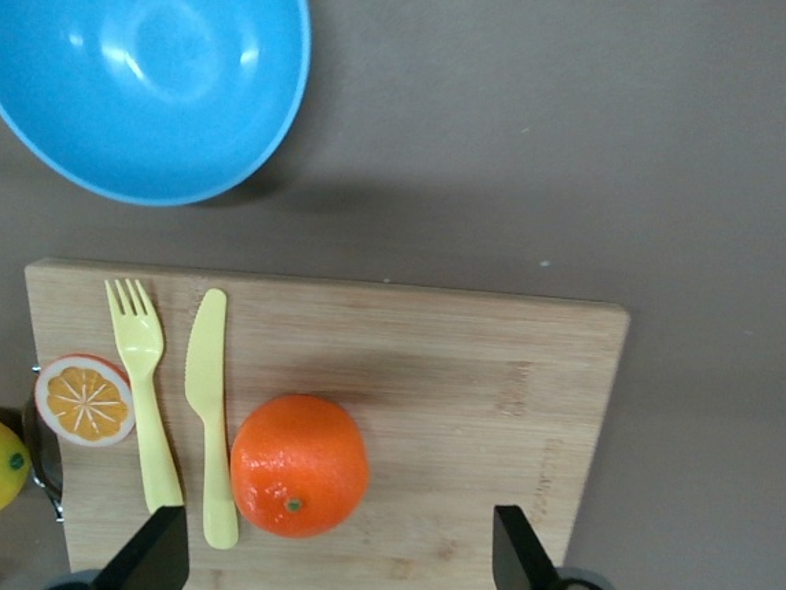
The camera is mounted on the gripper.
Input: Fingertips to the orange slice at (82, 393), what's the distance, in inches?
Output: Approx. 8 in
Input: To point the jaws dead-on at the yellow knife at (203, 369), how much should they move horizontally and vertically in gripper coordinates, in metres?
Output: Left by 0.09 m and up by 0.02 m
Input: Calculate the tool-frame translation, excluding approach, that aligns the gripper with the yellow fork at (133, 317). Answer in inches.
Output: Left by 5 in and up by 2 in
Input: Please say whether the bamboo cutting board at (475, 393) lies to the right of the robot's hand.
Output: Yes
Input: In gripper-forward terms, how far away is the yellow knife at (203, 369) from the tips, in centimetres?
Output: Approx. 14 cm
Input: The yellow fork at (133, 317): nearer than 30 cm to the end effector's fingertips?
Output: Yes
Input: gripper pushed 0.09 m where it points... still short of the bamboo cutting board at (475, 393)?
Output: Yes
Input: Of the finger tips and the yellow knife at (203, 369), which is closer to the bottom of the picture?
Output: The finger tips
